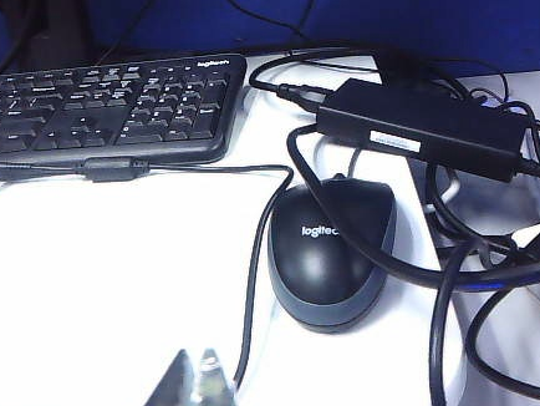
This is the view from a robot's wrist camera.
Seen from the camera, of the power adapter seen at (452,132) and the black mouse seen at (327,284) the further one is the power adapter.
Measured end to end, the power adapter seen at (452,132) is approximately 127 millimeters.
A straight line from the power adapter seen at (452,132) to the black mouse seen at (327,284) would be 165 millimeters long.
